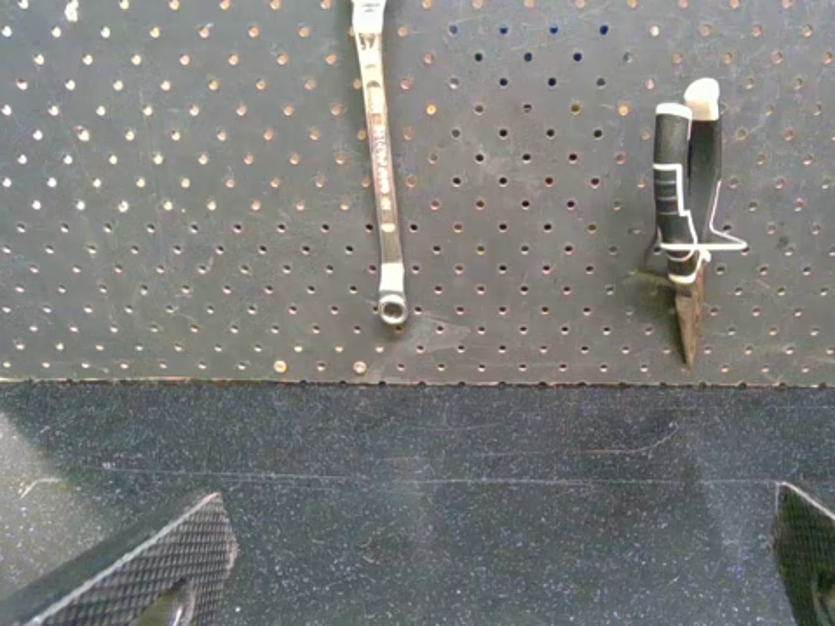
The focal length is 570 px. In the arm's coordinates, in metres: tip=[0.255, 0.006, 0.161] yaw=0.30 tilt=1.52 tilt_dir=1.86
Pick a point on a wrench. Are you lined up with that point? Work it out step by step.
Wrench: pixel (382, 164)
Spot straight below the gripper: below the picture
Offset right in the picture ≈ -0.072 m
Offset up in the picture ≈ 0.239 m
Picture right, in the arm's axes = (cos(yaw), sin(yaw)) = (cos(0.30), sin(0.30)) = (0.955, 0.296)
Picture up, in the arm's axes = (-sin(yaw), cos(yaw)) = (-0.296, 0.955)
Move = offset right * picture right + offset up * picture up = -0.072 * (0.955, 0.296) + 0.239 * (-0.296, 0.955) = (-0.140, 0.207) m
Target = tip + move = (0.255, 0.006) + (-0.140, 0.207) = (0.115, 0.213) m
Length of the move = sqrt((-0.140)^2 + 0.207^2) = 0.250 m
Lined up (within 0.02 m)? 0.250 >= 0.02, so no
